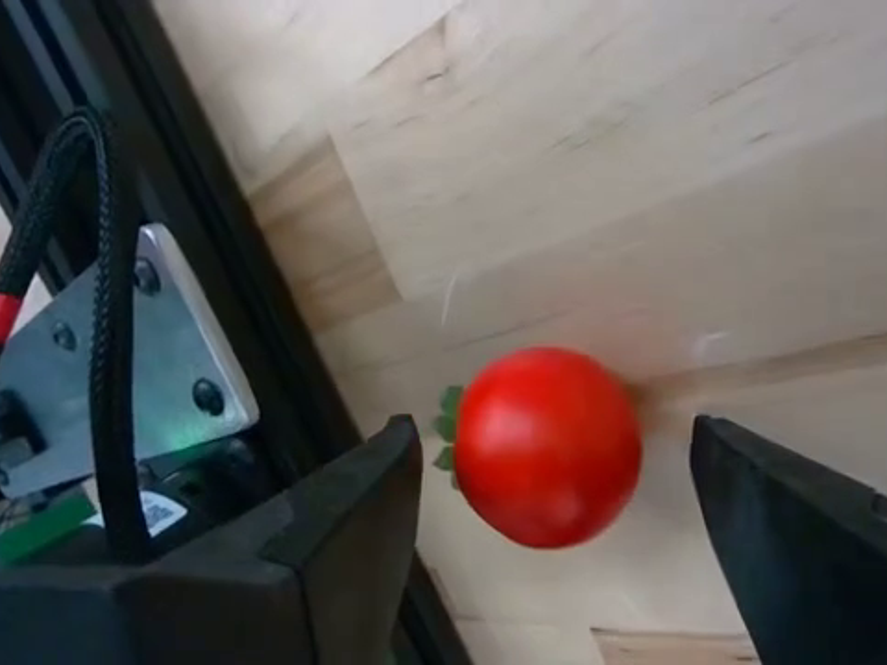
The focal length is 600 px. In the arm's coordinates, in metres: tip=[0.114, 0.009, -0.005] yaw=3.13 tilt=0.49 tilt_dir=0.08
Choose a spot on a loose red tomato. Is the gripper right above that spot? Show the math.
Loose red tomato: at (546, 446)
Spot straight below the gripper: (561, 442)
Gap right in the image ≈ 0.004 m
Gap up in the image ≈ 0.009 m
Image right, in the arm's axes = (cos(yaw), sin(yaw)) = (cos(3.13), sin(3.13)) = (-1.000, 0.012)
Image up, in the arm's axes = (-sin(yaw), cos(yaw)) = (-0.012, -1.000)
Move = gap right × image right + gap up × image up = 0.004 × (-1.000, 0.012) + 0.009 × (-0.012, -1.000) = (-0.004, -0.009) m
Goal = tip + move = (0.114, 0.009) + (-0.004, -0.009) = (0.110, 0.000) m
Distance to move = √((-0.004)² + (-0.009)²) = 0.010 m
Lined up (within 0.02 m)? 0.010 < 0.02, so yes
